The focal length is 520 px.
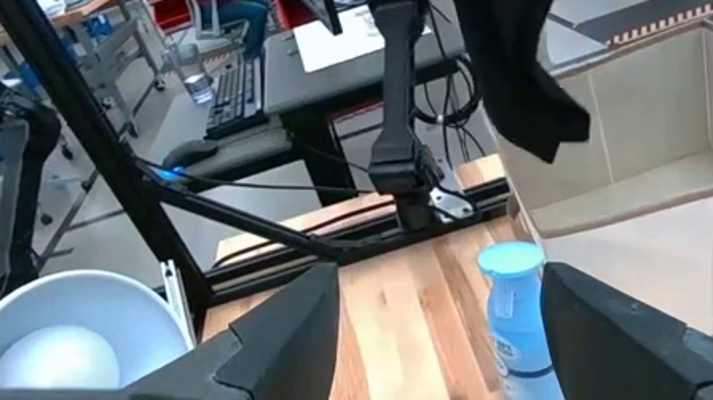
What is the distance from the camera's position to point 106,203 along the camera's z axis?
3451 mm

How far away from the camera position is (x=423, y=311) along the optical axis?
2.265ft

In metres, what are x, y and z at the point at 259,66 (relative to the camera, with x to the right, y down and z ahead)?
(-0.269, -0.374, 1.453)

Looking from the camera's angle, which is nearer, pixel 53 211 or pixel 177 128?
pixel 177 128

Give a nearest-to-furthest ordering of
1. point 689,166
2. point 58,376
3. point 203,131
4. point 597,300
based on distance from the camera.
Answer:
point 597,300 < point 58,376 < point 689,166 < point 203,131

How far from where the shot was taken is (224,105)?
51.12 inches

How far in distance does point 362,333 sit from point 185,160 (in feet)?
2.084

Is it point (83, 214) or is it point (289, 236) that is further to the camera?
point (83, 214)

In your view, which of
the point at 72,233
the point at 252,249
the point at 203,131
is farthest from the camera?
the point at 72,233

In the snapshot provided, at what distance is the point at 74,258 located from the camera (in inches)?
116.38

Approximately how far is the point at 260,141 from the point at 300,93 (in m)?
0.146

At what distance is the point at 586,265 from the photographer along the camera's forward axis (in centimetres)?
45.2

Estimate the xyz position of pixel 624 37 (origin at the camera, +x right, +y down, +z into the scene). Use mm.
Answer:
(1635, -992, 3018)

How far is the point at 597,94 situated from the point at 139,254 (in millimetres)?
2612

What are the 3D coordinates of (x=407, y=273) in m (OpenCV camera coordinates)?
(0.077, 0.109, 0.763)

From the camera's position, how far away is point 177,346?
1.085ft

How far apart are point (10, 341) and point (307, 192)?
0.802m

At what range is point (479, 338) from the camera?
0.625 meters

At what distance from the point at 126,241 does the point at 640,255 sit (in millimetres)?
2936

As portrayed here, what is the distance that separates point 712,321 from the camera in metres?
0.488

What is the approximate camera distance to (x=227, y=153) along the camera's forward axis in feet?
3.699

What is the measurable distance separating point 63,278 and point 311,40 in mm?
1102

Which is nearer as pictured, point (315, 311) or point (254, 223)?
point (315, 311)
